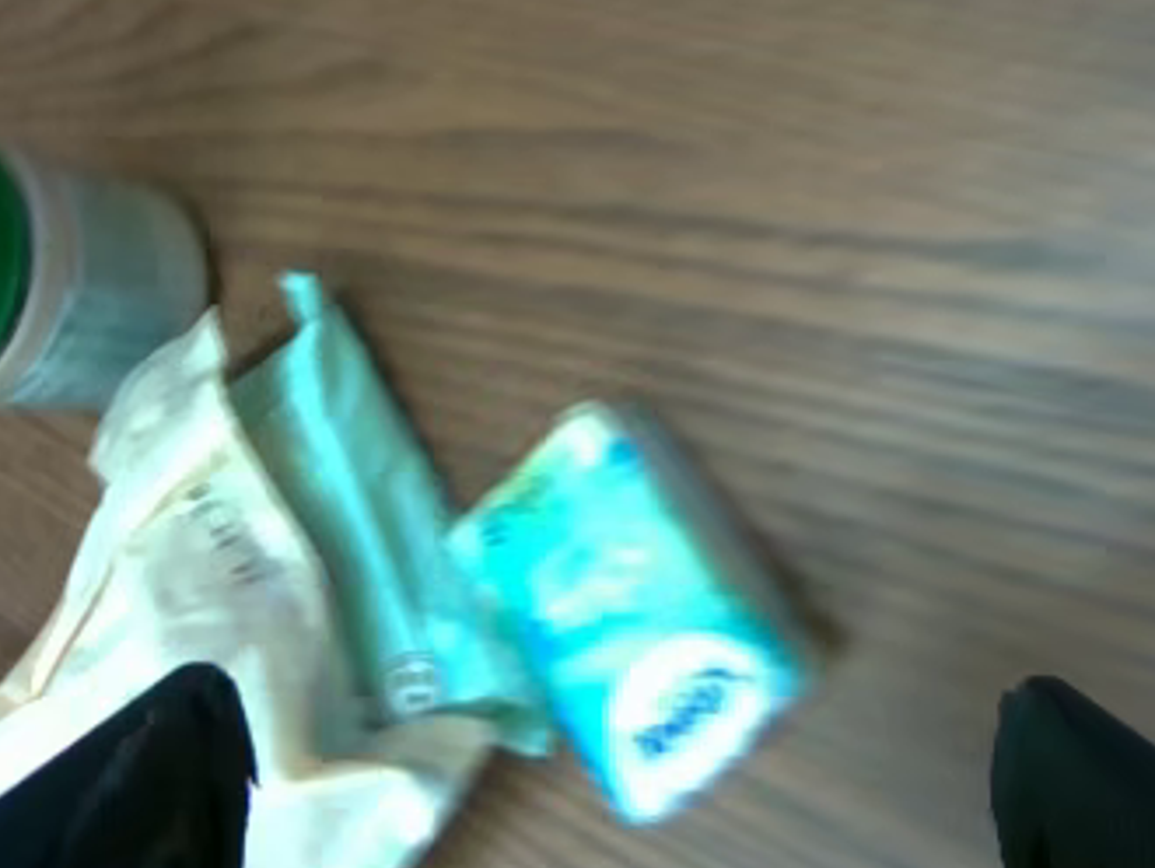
the wipes packet located at (600, 547) tip-to-tip length	7.4 cm.
camera depth of the wipes packet located at (600, 547)	23.2 cm.
the wipes packet located at (600, 547) grip opening	4.9 cm.
